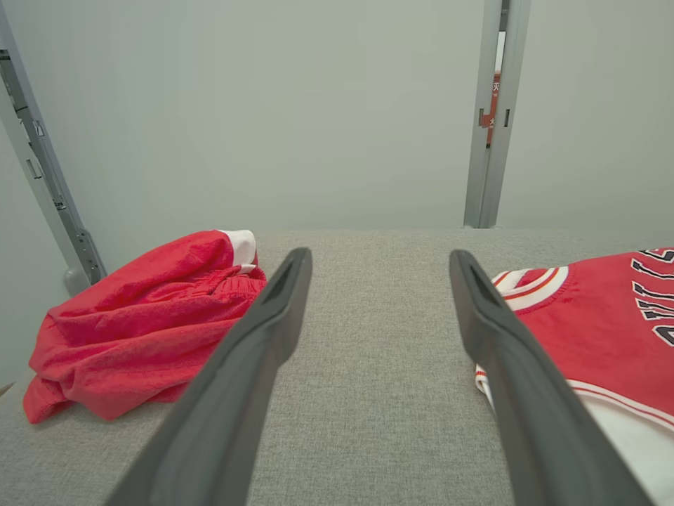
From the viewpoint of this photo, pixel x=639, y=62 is 57.0 cm away.
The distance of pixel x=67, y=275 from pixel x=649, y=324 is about 89.3 cm.
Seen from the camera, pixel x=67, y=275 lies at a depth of 69.3 cm.
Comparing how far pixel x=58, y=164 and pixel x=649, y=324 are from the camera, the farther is pixel x=58, y=164.
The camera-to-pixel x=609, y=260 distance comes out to 30.1 cm.
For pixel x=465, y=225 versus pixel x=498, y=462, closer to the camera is pixel x=498, y=462.
